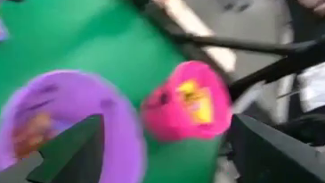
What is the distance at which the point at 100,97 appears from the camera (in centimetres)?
39.7

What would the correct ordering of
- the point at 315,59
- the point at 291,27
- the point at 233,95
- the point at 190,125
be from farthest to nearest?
the point at 291,27
the point at 233,95
the point at 315,59
the point at 190,125

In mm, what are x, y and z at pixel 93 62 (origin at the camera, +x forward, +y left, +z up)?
(558, 137, 56)

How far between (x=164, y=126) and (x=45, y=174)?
1.663 feet

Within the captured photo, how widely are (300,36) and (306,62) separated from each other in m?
3.566

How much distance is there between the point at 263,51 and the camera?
28.25 inches

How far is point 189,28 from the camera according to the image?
0.819 m

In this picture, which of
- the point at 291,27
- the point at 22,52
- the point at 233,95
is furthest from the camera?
the point at 291,27

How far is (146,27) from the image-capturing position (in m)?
0.713

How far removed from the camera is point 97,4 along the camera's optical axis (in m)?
0.628

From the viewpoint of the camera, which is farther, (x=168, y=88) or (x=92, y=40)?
(x=92, y=40)

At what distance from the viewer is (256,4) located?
151.35 inches

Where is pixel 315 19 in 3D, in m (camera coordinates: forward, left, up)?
(3.860, -2.009, 0.954)

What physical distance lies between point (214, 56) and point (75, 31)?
1.413 feet

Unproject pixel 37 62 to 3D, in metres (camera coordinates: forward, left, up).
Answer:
(0.479, 0.215, 0.049)

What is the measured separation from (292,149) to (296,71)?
0.718 m

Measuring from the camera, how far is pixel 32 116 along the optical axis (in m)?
0.408

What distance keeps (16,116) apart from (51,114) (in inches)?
2.53

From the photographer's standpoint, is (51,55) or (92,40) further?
(92,40)

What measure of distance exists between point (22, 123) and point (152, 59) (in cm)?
35.4

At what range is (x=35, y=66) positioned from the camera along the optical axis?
1.553 ft

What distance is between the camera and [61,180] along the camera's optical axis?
64 millimetres

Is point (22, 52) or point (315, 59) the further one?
point (315, 59)
